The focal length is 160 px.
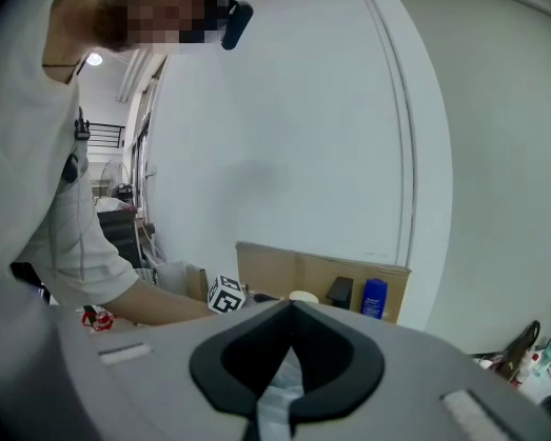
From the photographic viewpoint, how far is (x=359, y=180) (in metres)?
0.407

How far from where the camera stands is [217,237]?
0.795 meters

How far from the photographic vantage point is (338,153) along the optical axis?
433 mm

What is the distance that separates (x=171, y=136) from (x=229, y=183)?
0.919 metres

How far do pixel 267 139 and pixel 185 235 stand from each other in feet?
2.721

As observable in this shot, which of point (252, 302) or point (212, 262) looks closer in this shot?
point (252, 302)

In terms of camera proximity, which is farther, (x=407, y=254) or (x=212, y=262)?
(x=212, y=262)

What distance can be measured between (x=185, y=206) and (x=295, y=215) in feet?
2.598

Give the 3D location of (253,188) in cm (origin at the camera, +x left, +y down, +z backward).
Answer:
(8.9, -12.6, -62.8)

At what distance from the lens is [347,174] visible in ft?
1.395

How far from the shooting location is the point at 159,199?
1.310m

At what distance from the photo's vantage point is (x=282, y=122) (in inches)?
20.78

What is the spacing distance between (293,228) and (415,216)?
0.368 metres

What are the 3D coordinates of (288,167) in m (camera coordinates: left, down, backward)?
(-0.042, -0.182, -0.533)

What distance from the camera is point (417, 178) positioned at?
0.290 metres

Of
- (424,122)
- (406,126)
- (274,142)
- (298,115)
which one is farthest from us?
(274,142)

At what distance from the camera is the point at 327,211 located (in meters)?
0.470

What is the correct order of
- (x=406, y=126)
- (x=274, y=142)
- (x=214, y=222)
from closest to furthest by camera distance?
(x=406, y=126)
(x=274, y=142)
(x=214, y=222)

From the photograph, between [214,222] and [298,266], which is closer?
[298,266]

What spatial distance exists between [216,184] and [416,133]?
2.624ft

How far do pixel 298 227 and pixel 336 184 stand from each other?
187mm

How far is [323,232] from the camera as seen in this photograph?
0.481 metres

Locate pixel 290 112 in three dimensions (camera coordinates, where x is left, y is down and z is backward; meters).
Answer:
(-0.046, -0.390, -0.507)
